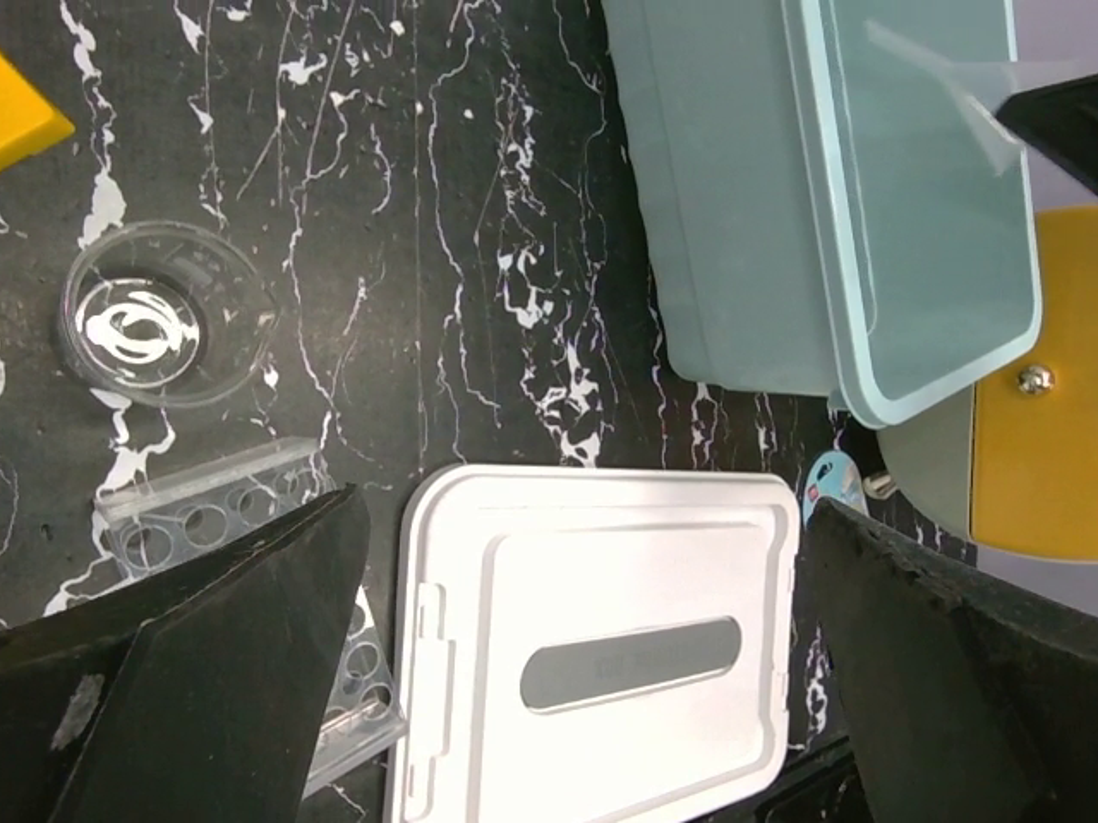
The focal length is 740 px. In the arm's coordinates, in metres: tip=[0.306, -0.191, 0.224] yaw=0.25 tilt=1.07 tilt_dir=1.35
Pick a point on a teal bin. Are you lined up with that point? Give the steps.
Teal bin: pixel (839, 227)
Where the gripper would land if it went straight down: (286, 468)
Error right in the image ≈ 0.191 m
Error up in the image ≈ 0.104 m
Image right, in the arm's axes = (cos(yaw), sin(yaw)) = (cos(0.25), sin(0.25)) = (0.969, 0.247)
Image up, in the arm's axes = (-sin(yaw), cos(yaw)) = (-0.247, 0.969)
Move = error right * image right + error up * image up = 0.191 * (0.969, 0.247) + 0.104 * (-0.247, 0.969) = (0.159, 0.148) m
Target = tip + move = (0.306, -0.191) + (0.159, 0.148) = (0.465, -0.043) m
Distance to move = sqrt(0.159^2 + 0.148^2) = 0.217 m
Lined up (within 0.02 m)? 0.217 >= 0.02, so no
